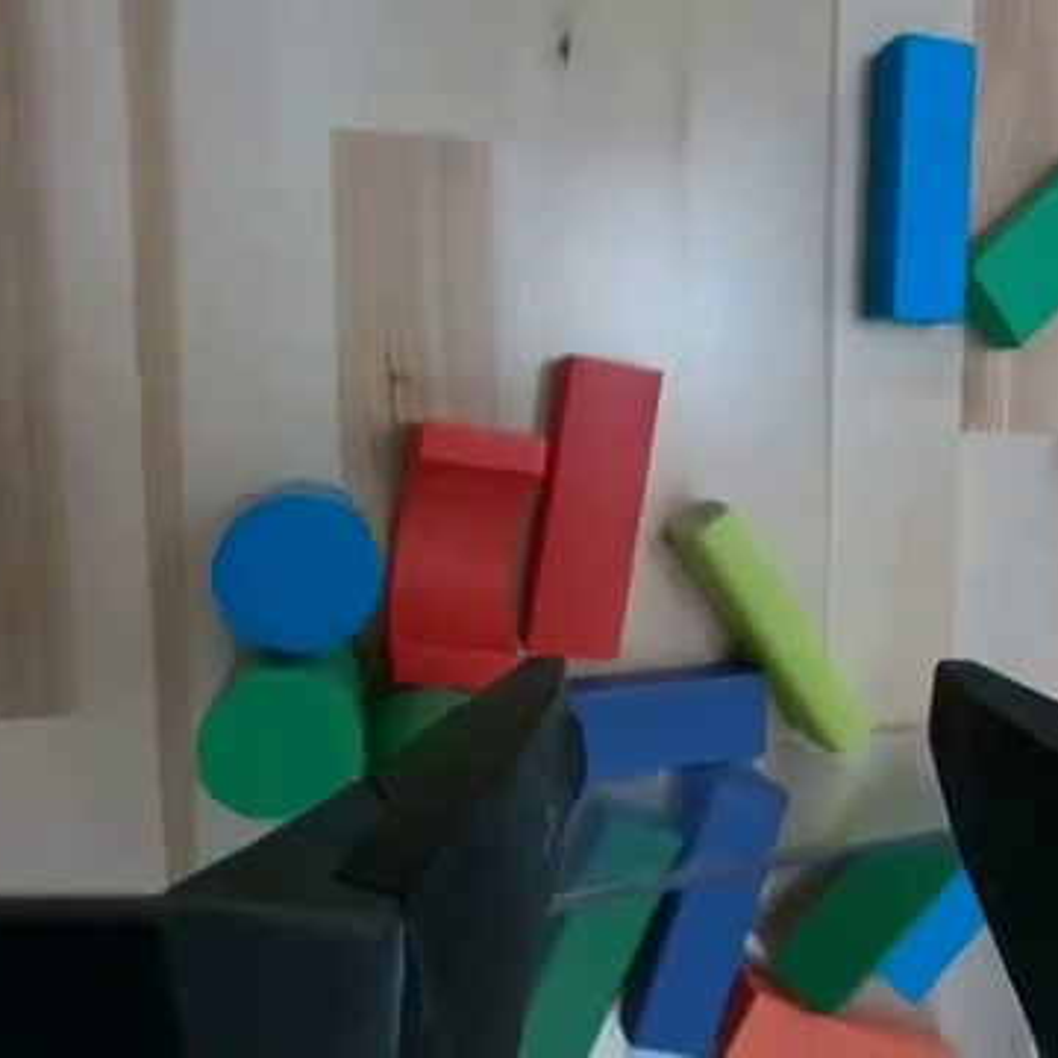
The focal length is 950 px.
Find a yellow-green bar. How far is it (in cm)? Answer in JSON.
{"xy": [774, 624], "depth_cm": 24.6}
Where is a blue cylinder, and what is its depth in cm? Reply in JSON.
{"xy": [298, 568], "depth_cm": 17.4}
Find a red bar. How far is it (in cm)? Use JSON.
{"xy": [595, 509], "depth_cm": 23.6}
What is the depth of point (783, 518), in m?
0.270
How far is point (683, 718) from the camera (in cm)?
25.1
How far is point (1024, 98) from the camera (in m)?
0.279
